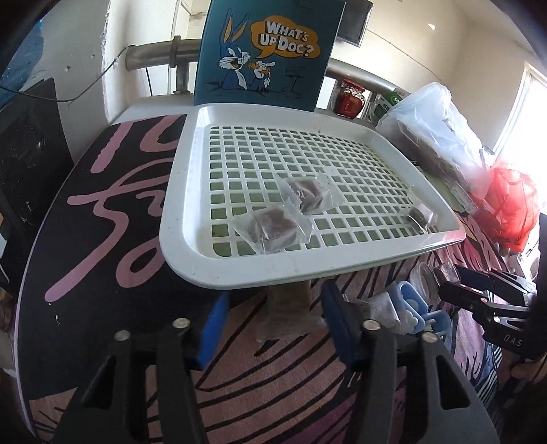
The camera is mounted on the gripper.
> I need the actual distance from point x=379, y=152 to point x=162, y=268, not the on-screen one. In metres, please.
Best guess: 0.349 metres.
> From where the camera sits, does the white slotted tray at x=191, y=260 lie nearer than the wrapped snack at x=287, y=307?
Yes
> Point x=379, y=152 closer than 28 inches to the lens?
Yes
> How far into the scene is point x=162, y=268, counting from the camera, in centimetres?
It's roughly 12.1 centimetres from the lens.
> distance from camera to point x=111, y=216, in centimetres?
It's 13.4 centimetres away.
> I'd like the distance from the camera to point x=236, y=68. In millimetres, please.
Around 305 millimetres.
